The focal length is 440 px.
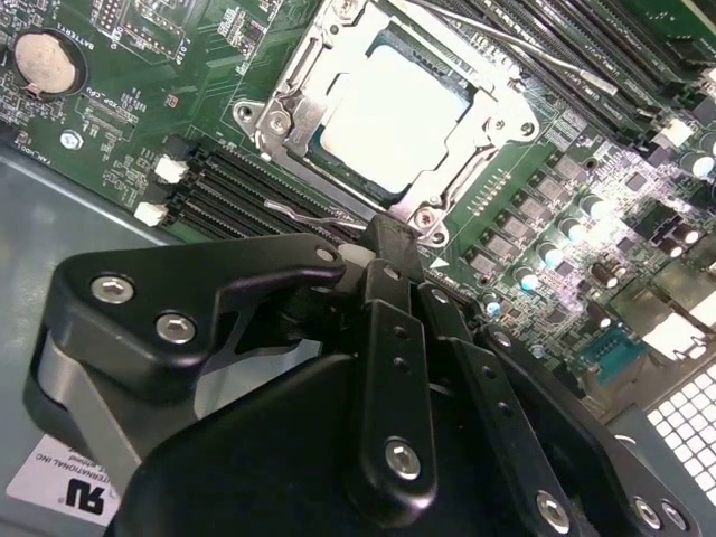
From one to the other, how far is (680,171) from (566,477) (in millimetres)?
157

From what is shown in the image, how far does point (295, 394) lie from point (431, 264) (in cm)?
14.0

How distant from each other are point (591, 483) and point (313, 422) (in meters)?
0.058

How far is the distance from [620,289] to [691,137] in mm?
73

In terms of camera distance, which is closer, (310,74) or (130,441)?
(130,441)

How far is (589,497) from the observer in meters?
0.085

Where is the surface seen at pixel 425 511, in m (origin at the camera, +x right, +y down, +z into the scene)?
(0.010, 0.036, 0.064)

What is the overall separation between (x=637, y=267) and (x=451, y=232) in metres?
0.092

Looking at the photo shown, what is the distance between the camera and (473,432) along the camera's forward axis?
0.264 ft

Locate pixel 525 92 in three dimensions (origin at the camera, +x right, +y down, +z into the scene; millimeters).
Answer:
(65, -67, 169)

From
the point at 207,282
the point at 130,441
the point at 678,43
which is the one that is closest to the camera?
the point at 130,441

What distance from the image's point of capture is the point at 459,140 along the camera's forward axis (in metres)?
0.172

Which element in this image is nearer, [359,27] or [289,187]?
[359,27]

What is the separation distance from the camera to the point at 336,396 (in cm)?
7.8

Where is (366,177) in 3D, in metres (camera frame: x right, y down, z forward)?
(0.004, -0.035, 0.177)

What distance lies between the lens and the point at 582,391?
0.703 ft

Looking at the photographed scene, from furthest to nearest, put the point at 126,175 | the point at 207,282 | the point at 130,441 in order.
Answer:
the point at 126,175, the point at 207,282, the point at 130,441

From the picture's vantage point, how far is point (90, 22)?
0.157 meters

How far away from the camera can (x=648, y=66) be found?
16.3 centimetres

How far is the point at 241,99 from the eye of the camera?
17.0 cm

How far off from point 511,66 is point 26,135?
192 millimetres

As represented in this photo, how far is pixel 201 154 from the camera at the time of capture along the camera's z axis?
0.544 feet

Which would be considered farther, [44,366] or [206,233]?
[206,233]
